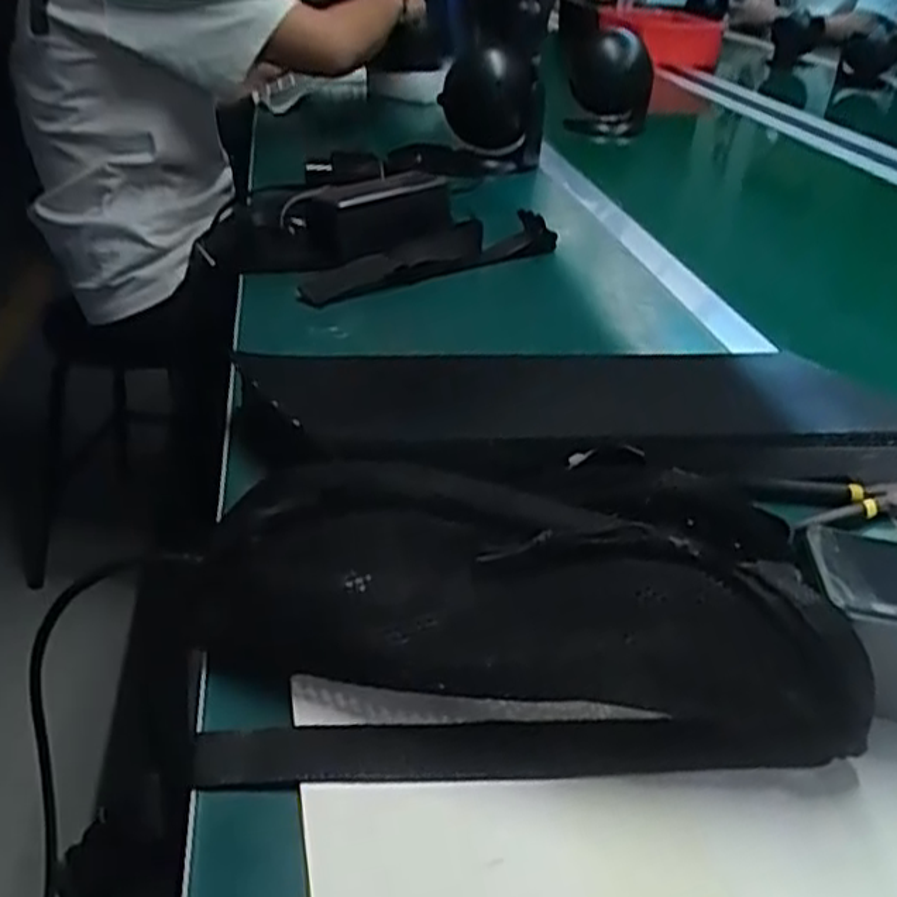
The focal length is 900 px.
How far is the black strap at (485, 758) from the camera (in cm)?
32.3
